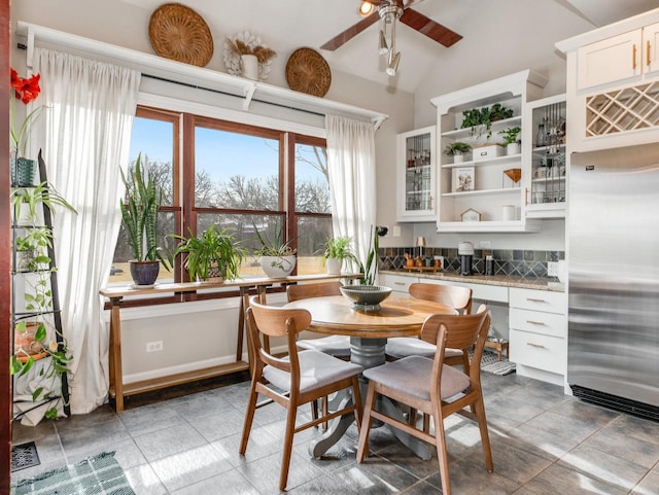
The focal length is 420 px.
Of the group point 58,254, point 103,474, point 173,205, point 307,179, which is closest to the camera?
point 103,474

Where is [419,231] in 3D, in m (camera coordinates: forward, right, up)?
(5.15, 1.10, 0.20)

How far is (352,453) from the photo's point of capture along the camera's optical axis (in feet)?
7.58

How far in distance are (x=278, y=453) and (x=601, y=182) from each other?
9.01 ft

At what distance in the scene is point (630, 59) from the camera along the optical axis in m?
2.87

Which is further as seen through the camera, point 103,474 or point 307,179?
point 307,179

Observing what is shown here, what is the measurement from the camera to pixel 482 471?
214 centimetres

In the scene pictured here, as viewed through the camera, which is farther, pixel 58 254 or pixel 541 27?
pixel 541 27

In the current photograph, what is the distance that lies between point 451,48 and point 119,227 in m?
3.89

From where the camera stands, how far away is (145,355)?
328cm

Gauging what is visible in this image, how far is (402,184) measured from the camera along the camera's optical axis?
4930mm

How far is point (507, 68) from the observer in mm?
4246

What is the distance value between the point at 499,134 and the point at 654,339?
7.56ft

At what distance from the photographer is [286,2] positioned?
3.63 m

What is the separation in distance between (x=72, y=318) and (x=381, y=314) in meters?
2.08

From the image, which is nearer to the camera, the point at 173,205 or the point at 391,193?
the point at 173,205

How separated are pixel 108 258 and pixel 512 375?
3.35 m

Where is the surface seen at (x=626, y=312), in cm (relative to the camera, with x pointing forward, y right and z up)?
(282, 198, -43)

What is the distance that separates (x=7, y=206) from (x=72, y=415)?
111 inches

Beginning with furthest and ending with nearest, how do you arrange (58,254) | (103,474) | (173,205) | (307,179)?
(307,179)
(173,205)
(58,254)
(103,474)

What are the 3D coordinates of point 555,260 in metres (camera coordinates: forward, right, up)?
(3.92, 2.09, -0.12)

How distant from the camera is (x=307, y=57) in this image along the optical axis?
404cm

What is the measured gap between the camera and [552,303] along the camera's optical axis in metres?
3.37
